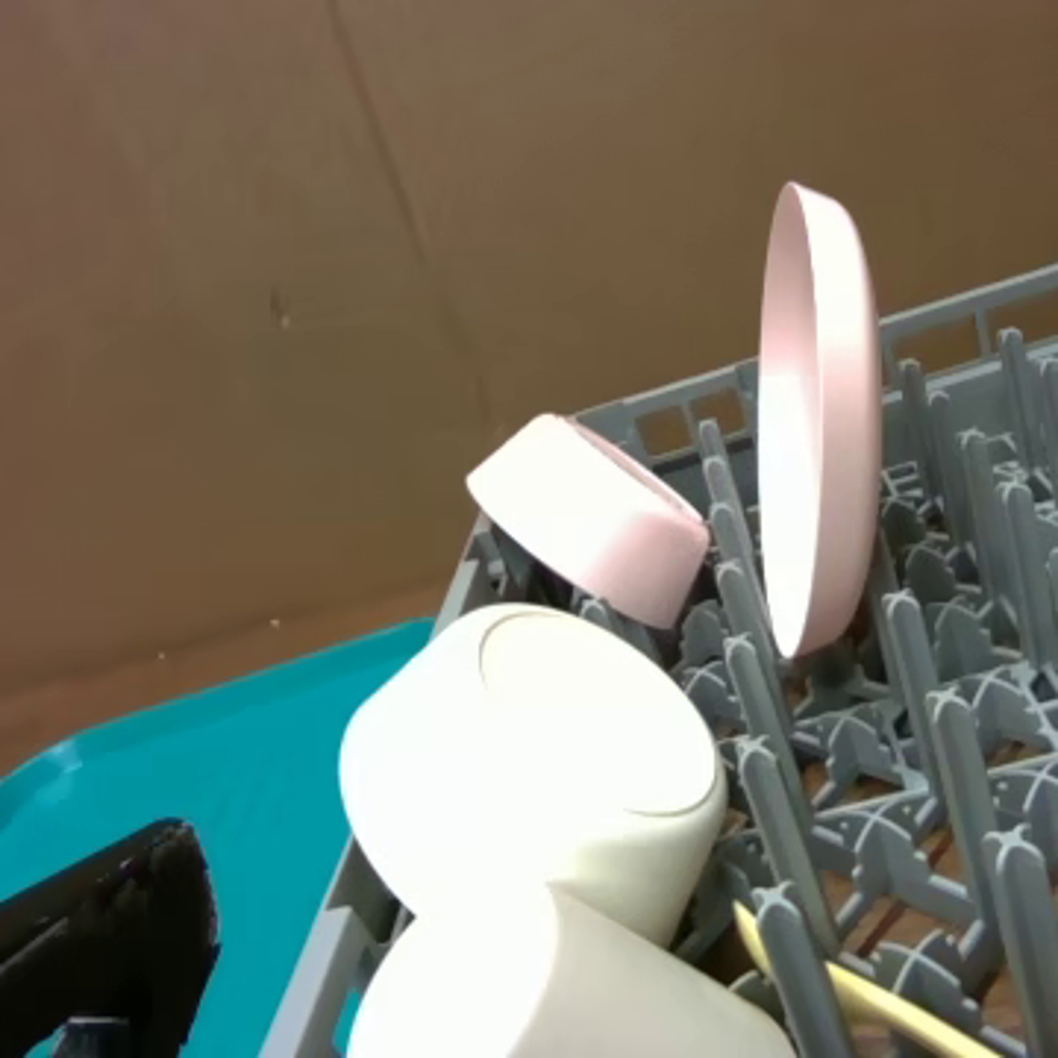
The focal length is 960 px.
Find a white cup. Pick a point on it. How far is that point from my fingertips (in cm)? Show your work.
Where the fingertips would meet: pixel (659, 874), depth: about 9.5 cm
White cup: pixel (530, 768), depth: about 25.2 cm
Ahead = object depth - fingertip depth = 25.2 - 9.5 = 15.7 cm
Right of the fingertips: about -3.4 cm
Down from the fingertips: about 3.0 cm
Distance = sqrt(ahead^2 + right^2 + down^2) = sqrt(15.7^2 + (-3.4)^2 + 3.0^2) = 16.3 cm
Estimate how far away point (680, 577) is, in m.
0.422
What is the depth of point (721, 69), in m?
0.519
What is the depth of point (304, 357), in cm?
60.1
